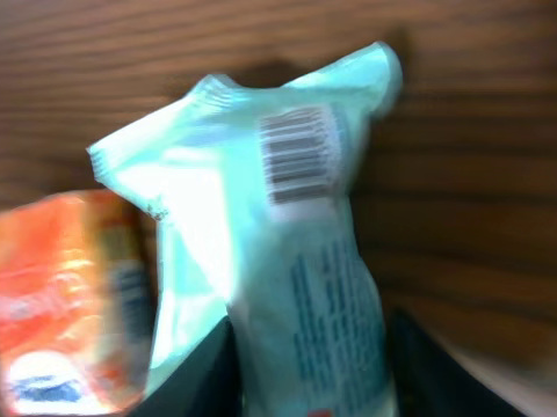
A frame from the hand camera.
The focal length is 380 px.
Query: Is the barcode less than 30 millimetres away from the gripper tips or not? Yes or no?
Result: no
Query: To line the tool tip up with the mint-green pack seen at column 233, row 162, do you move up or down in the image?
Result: up
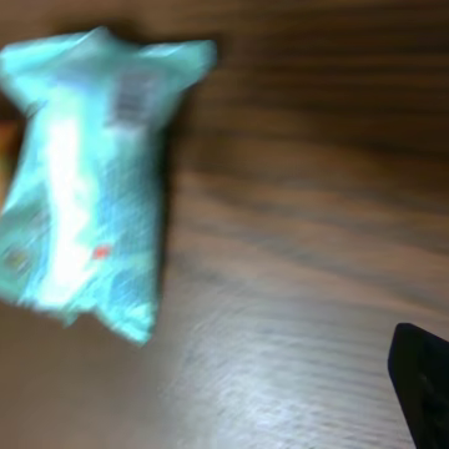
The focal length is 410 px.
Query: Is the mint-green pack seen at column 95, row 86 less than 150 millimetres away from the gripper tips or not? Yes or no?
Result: yes
